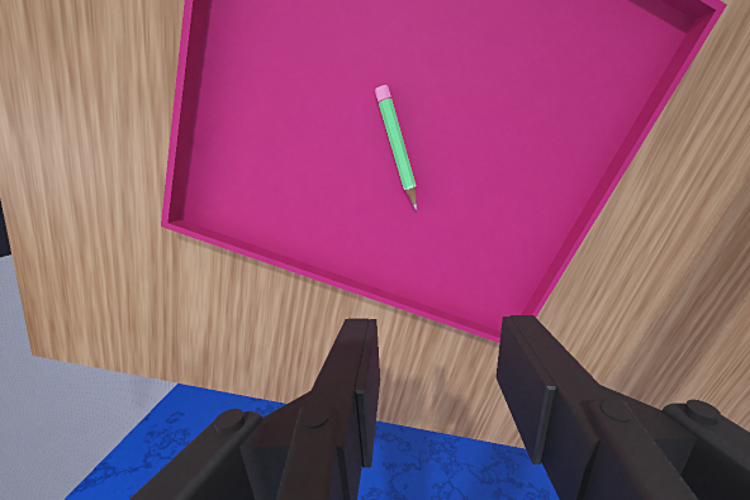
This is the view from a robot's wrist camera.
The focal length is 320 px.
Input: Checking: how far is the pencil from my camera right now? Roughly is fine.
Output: 23 cm.
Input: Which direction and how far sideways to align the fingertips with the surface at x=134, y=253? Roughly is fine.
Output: Left 23 cm.
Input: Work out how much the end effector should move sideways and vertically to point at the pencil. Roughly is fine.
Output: Left 2 cm, up 7 cm.
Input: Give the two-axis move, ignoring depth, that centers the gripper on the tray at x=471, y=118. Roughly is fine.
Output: Right 4 cm, up 8 cm.
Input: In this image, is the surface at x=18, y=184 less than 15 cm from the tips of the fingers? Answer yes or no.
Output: No.
